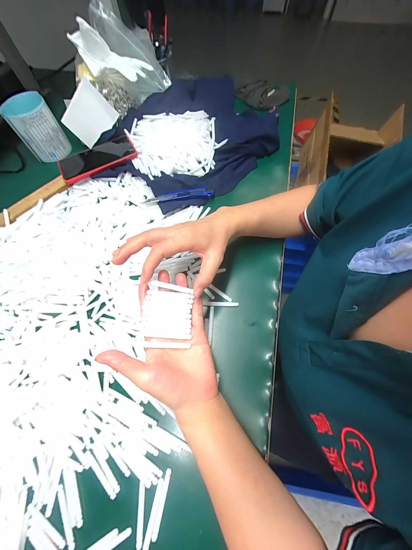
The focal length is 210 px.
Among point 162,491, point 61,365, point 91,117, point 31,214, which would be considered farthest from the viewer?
point 91,117

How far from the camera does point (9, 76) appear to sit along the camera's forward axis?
0.605 meters

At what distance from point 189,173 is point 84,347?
1.254 ft

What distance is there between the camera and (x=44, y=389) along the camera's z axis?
0.290m

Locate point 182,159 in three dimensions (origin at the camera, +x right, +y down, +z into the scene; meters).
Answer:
(-0.051, -0.252, 0.470)

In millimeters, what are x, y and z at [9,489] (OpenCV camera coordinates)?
(-226, 247, 247)

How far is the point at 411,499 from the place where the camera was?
13.4cm

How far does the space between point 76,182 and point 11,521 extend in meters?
0.524

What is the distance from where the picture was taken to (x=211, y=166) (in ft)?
1.561

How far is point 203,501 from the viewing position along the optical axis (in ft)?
0.790

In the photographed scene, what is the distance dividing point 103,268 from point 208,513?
35.5 centimetres

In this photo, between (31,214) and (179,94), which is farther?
(179,94)

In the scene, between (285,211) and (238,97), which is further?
(238,97)

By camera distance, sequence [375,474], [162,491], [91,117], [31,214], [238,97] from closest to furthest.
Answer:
[375,474] < [162,491] < [31,214] < [91,117] < [238,97]

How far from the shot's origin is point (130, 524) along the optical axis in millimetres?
233

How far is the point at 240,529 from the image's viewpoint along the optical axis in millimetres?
191

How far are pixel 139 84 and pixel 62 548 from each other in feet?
2.475

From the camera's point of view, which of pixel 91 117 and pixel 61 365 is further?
pixel 91 117

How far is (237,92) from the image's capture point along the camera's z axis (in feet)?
1.894

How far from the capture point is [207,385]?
23.5 centimetres

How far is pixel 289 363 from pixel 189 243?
0.193 meters

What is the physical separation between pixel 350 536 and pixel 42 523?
1.015 ft

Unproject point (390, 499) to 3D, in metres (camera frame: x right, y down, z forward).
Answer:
(0.122, 0.149, 0.142)
